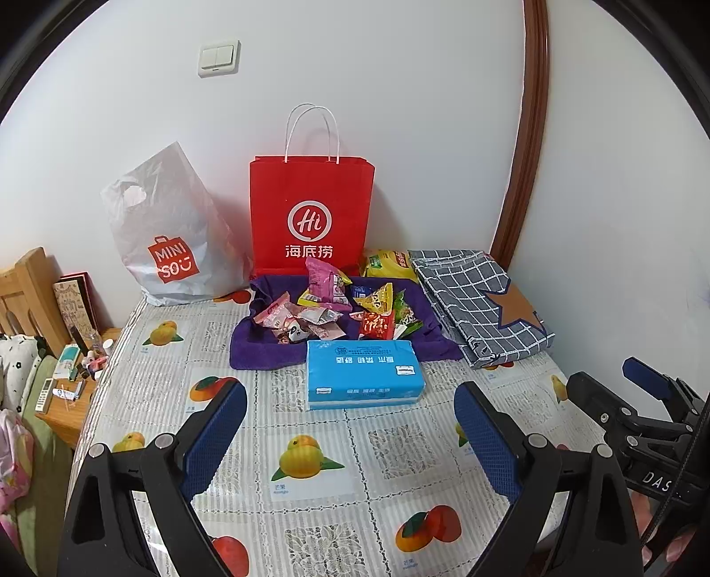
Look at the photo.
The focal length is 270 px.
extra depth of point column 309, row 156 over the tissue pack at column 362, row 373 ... 168 millimetres
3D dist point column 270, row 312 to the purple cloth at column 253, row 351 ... 75 millimetres
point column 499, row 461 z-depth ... 69 millimetres
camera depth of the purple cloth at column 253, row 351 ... 389 millimetres
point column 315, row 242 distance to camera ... 531 millimetres
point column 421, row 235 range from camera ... 709 millimetres
